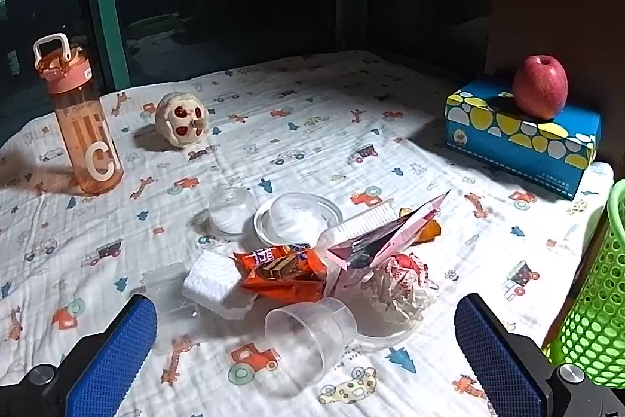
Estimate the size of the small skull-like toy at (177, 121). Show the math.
Real size ~ 7.9 cm
Edge pixels: (163, 136), (199, 100)
Size in the image = sqrt((199 - 163)**2 + (136 - 100)**2) = 51 px
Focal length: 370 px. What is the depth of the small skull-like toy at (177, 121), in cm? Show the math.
Distance from the camera = focal length * real size / size in the image = 370 * 7.9 / 51 = 57.3 cm
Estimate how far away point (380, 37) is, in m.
0.911
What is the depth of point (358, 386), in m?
0.253
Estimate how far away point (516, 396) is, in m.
0.067
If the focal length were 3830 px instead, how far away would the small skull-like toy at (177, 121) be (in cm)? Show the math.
Distance from the camera = focal length * real size / size in the image = 3830 * 7.9 / 51 = 593.3 cm
